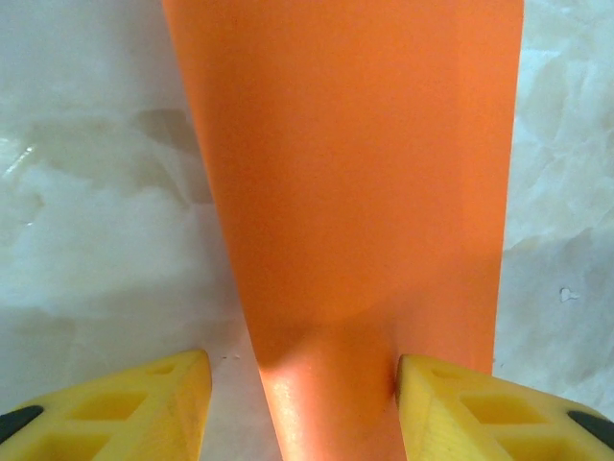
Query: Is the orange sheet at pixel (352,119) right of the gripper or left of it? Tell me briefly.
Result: Should be right.
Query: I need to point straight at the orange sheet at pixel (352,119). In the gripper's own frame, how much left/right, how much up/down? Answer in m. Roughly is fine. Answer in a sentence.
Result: It's 0.01 m right and 0.06 m up in the gripper's frame.
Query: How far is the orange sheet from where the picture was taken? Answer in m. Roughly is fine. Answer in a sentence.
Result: Its depth is about 0.09 m.
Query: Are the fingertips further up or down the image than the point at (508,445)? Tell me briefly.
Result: In the image, the fingertips appear further up.
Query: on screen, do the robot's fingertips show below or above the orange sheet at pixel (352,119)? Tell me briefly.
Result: In the camera image, the robot's fingertips are below the orange sheet at pixel (352,119).
